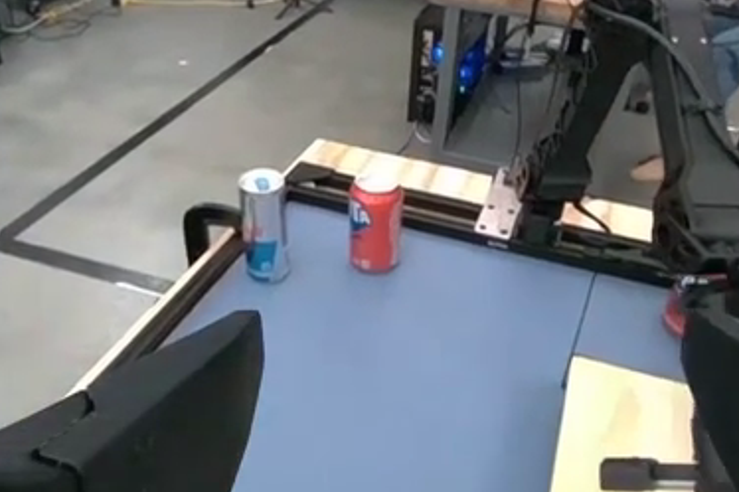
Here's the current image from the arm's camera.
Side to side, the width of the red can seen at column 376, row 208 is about 6 cm.
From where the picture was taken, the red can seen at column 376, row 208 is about 78 cm away.
